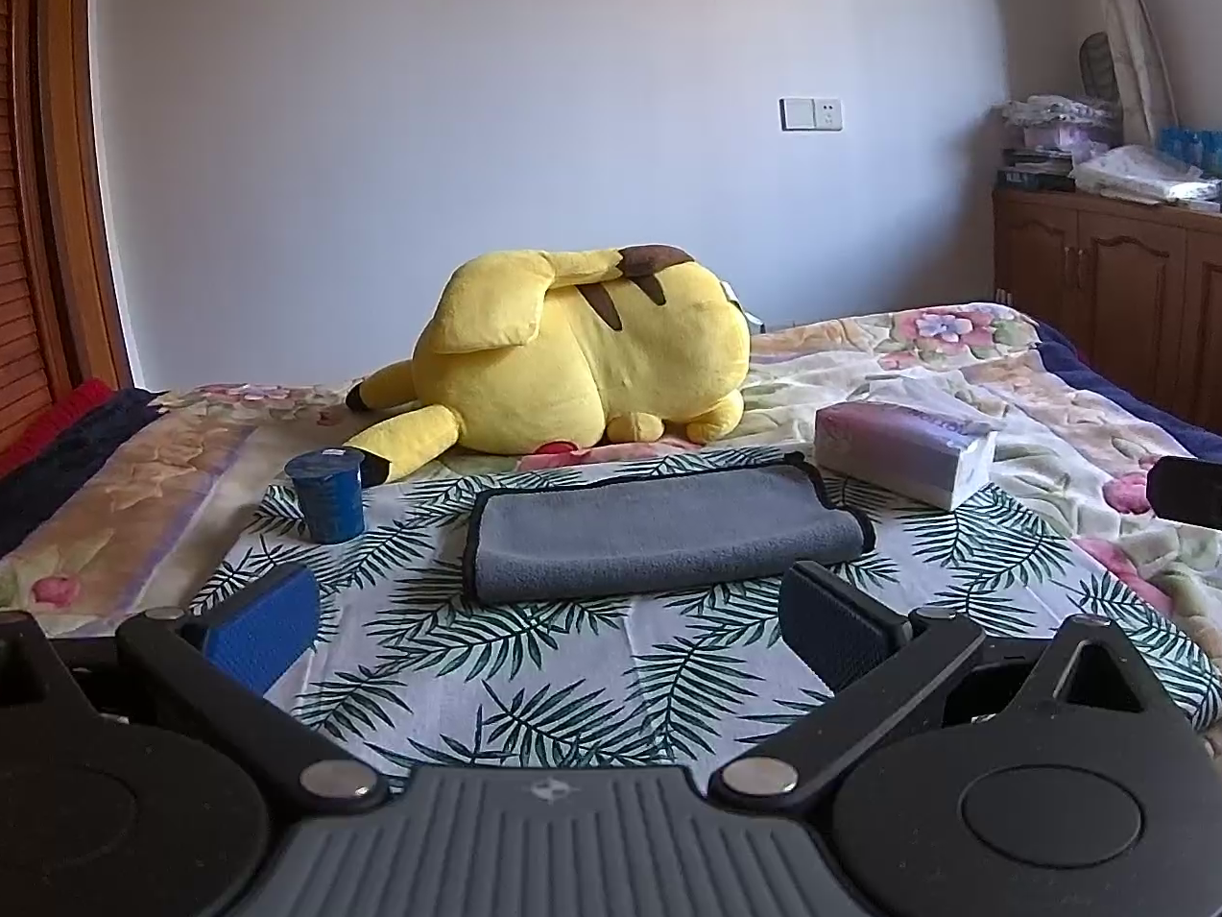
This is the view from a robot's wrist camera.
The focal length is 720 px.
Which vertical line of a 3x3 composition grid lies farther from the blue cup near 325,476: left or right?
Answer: right
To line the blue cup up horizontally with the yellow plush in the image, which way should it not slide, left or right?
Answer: left
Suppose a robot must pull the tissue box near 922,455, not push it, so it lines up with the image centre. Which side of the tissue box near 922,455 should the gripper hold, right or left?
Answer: left
